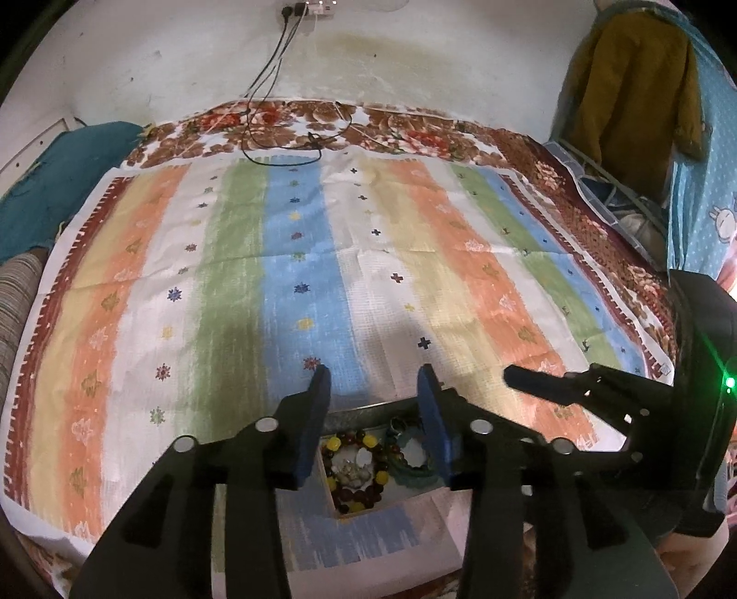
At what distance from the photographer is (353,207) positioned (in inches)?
20.59

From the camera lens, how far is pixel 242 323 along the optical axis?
1.083ft

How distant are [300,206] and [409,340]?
0.327 meters

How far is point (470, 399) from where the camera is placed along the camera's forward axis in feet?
1.037

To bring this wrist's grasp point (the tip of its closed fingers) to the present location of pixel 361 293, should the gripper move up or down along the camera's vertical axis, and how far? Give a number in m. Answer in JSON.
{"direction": "up", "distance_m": 0.050}

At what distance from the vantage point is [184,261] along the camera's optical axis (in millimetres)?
369

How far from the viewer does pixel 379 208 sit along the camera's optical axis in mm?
536

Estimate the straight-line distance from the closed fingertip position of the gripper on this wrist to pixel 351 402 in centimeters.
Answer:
18.5

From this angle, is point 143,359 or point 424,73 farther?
point 424,73

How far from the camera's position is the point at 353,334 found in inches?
13.90

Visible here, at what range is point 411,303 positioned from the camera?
0.396m

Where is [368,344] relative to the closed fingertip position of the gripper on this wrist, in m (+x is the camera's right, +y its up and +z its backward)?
(-0.006, -0.015, -0.217)

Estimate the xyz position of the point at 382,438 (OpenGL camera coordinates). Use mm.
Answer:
(9, -136, -264)

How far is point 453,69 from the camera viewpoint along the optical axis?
743mm

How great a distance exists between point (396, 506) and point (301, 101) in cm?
105.6

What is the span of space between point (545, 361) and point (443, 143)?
767mm

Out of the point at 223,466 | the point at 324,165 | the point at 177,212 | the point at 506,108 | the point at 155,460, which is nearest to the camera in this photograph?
the point at 223,466

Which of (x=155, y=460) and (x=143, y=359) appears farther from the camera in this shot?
(x=143, y=359)

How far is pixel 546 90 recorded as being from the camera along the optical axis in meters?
0.807

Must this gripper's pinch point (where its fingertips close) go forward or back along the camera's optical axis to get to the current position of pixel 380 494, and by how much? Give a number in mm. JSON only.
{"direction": "forward", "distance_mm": 94}

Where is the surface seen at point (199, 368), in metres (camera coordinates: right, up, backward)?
(-0.200, -0.074, -0.276)

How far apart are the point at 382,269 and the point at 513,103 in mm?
1080

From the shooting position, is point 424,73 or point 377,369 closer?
point 377,369

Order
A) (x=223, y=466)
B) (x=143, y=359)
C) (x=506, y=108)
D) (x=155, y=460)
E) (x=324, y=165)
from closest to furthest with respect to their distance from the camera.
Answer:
(x=223, y=466) < (x=155, y=460) < (x=143, y=359) < (x=324, y=165) < (x=506, y=108)

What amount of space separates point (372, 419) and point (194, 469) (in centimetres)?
21.4

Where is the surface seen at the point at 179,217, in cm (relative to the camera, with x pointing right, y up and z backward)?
(-36.8, 16.4, -42.7)

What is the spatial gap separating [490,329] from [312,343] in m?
0.257
